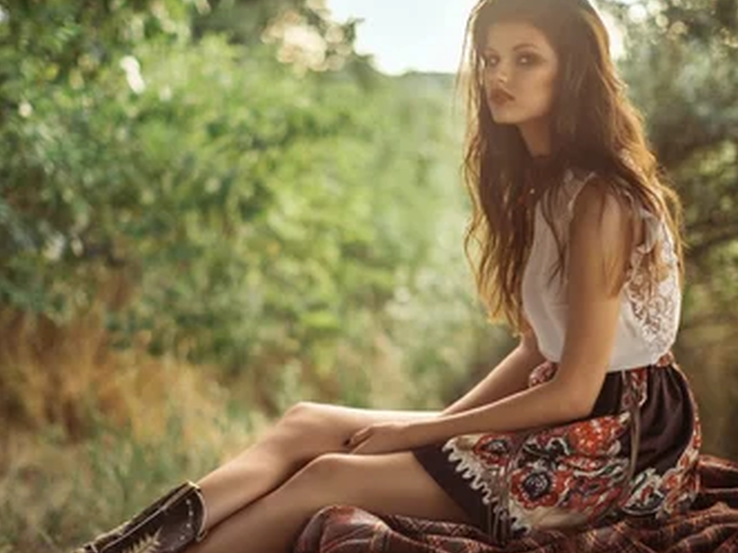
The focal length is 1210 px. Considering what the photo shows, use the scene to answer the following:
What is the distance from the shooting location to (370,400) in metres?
6.02

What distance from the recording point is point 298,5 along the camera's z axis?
934 cm

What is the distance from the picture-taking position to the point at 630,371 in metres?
2.72

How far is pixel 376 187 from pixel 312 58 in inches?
52.8

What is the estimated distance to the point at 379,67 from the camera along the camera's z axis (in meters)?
9.37

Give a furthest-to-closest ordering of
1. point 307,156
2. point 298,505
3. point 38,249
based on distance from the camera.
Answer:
point 307,156 > point 38,249 > point 298,505

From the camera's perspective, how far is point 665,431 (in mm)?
2688

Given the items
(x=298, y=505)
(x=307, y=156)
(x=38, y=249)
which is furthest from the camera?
(x=307, y=156)

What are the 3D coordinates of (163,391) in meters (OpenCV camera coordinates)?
(-0.99, 0.55, 5.83)

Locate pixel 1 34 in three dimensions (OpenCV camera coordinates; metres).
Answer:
(-1.47, -0.97, 4.88)

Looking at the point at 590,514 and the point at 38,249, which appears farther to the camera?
the point at 38,249

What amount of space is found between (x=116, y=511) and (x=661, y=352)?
8.13 feet

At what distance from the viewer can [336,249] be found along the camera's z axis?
689 cm

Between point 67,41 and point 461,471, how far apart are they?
11.2 ft

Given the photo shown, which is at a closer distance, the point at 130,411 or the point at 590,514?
the point at 590,514

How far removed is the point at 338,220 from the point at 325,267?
1.53 feet

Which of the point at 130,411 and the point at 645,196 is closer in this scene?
the point at 645,196

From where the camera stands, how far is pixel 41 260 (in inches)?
216

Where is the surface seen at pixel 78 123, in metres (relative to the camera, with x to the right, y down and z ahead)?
(-1.27, -0.67, 5.37)

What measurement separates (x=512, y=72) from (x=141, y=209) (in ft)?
10.9

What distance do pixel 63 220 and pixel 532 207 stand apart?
3.24 metres

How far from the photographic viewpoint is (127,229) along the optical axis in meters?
5.75

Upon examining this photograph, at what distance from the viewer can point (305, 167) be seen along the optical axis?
6488mm
